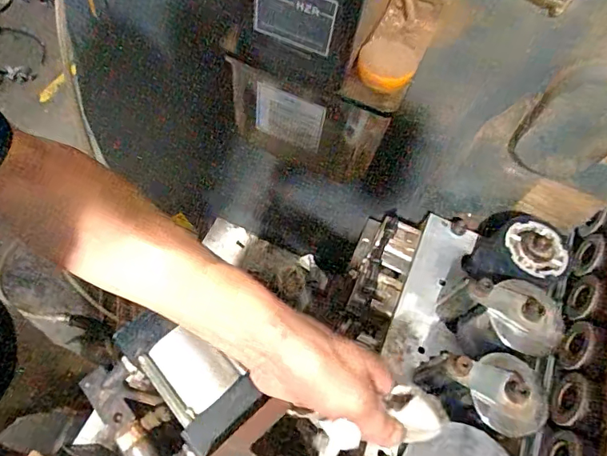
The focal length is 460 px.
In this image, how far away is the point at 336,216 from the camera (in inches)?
26.90

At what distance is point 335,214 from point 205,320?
387mm

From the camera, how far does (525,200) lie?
0.52m

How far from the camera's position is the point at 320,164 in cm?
62.1

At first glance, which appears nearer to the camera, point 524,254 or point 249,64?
point 249,64

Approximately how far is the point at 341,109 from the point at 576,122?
0.19 metres

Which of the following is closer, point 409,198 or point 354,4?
point 354,4

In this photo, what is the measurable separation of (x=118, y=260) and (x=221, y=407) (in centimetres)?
13.8

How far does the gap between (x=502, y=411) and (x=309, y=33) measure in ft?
1.07

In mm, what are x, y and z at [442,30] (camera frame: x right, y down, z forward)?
(114, -165, 380)

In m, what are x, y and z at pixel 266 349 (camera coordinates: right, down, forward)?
(-0.026, 0.080, 0.311)

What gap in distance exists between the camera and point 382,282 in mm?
521

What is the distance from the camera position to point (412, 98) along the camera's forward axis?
45.5 cm

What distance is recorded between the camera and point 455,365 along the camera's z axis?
387mm

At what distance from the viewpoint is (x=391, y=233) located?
0.52 m

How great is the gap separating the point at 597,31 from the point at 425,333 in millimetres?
300

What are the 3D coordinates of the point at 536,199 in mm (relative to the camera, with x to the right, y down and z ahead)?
(245, -32, 506)

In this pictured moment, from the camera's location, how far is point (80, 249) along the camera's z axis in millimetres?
332

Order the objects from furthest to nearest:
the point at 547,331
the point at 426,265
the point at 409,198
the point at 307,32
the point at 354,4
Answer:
the point at 409,198
the point at 426,265
the point at 547,331
the point at 307,32
the point at 354,4

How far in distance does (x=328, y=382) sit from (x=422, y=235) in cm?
28.4

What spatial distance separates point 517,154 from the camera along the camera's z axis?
1.436ft

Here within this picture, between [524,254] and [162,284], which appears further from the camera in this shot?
[524,254]

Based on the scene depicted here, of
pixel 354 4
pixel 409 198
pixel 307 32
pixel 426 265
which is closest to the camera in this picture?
pixel 354 4
